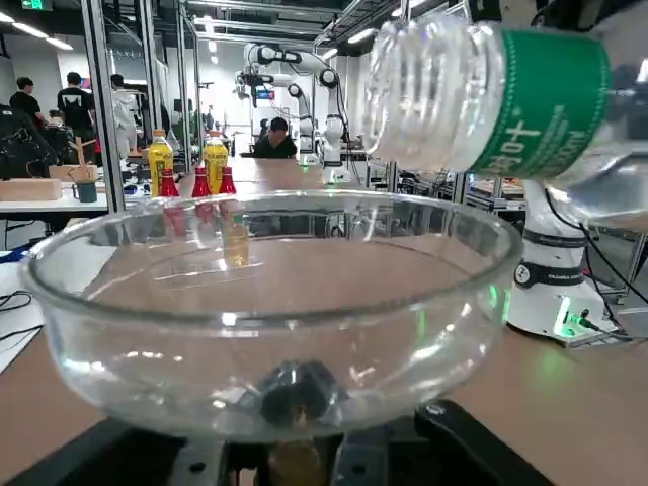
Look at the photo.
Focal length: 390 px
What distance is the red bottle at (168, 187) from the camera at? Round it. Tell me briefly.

Somewhere near 104 cm.

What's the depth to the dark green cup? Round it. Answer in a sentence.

The depth is 187 cm.

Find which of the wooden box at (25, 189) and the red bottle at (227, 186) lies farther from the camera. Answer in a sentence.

The wooden box is the farther one.

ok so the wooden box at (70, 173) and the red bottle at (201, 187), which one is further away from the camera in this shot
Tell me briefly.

the wooden box

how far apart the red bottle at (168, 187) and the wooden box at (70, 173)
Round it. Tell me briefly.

136 cm

